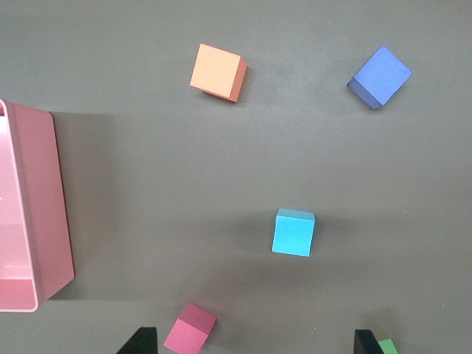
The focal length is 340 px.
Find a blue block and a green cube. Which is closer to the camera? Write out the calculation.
Blue block: at (383, 73), depth ≈ 46.1 cm
Green cube: at (388, 342), depth ≈ 60.0 cm
Comparison: 46.1 < 60.0
Closer: blue block
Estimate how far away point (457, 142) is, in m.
0.534
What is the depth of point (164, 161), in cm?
56.4
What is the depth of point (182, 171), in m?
0.566
